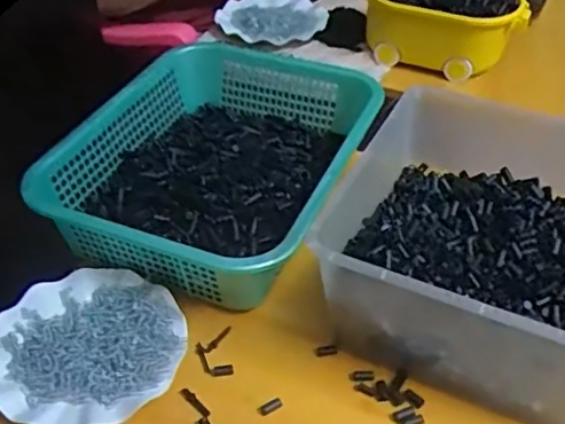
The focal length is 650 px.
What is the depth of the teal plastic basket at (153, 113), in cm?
76.6
